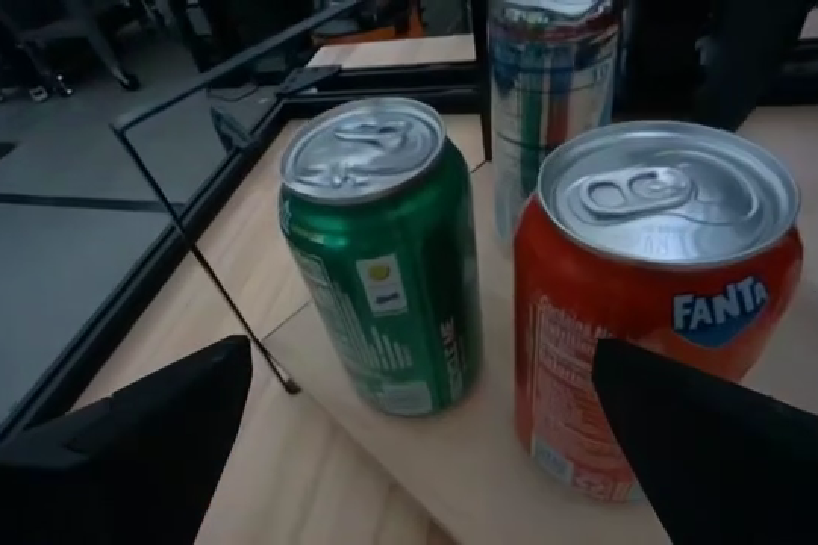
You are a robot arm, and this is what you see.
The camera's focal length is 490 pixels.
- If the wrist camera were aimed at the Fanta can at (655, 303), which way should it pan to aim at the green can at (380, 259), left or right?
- left
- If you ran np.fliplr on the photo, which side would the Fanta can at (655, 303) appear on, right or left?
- left
